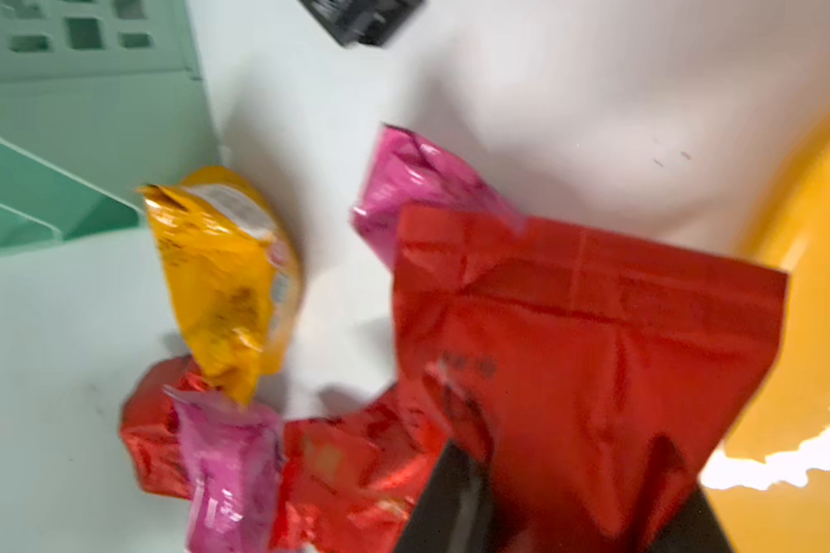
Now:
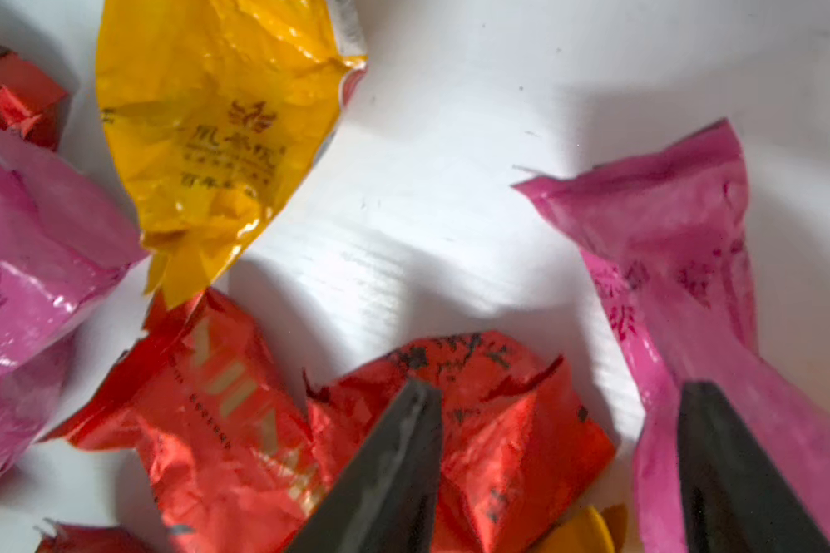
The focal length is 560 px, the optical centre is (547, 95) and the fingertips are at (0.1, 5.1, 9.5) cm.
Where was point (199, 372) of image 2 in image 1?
[310, 461]
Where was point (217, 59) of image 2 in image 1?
[219, 280]
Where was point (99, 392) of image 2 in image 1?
[276, 507]
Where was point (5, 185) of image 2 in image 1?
[192, 414]
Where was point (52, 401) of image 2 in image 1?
[261, 522]
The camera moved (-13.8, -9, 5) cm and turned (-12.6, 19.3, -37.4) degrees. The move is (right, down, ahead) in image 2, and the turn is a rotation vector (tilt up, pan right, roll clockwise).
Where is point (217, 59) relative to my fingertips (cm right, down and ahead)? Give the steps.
Match in image 1: (219, 280)
Lens distortion: small
Without the rotation = (219, 280) rotated by (12.6, -19.3, 37.4) degrees = (-122, -189)
Parallax in x = -122 − 217 = -339 px
Pixels from centre = -122 − 547 = -669 px
Depth = (focal length × move right − pixels from centre × move ahead) / parallax = (560 × (-13.8) − (-669) × 5) / (-339) = (-7728 − (-3345)) / (-339) = -4383 / (-339) = 12.9 cm
Right of the camera = (x − centre x) × depth / focal length = (217 − 547) × 12.9 / 560 = -7.6 cm
Down from the camera = (y − centre y) × depth / focal length = (59 − 95) × 12.9 / 560 = -0.8 cm
Offset = (right, down, depth) − fingertips = (-7.6, -0.8, 12.9) − (0.1, 5.1, 9.5) = (-7.7, -5.9, 3.4) cm
Between the fingers? no
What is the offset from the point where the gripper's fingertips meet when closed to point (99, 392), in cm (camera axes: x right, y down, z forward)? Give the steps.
Match in image 1: (276, 507)
Lens distortion: small
Without the rotation = (276, 507) rotated by (12.6, -19.3, 37.4) degrees = (-182, 93)
Parallax in y = 93 − 392 = -299 px
Pixels from centre = 93 − 95 = -2 px
Depth = (focal length × move down − pixels from centre × move ahead) / parallax = (560 × (-9) − (-2) × 5) / (-299) = (-5040 − (-10)) / (-299) = -5030 / (-299) = 16.8 cm
Right of the camera ≈ -13.5 cm
Down from the camera ≈ 8.3 cm
Offset = (right, down, depth) − fingertips = (-13.5, 8.3, 16.8) − (0.1, 5.1, 9.5) = (-13.6, 3.2, 7.3) cm
Between the fingers? no
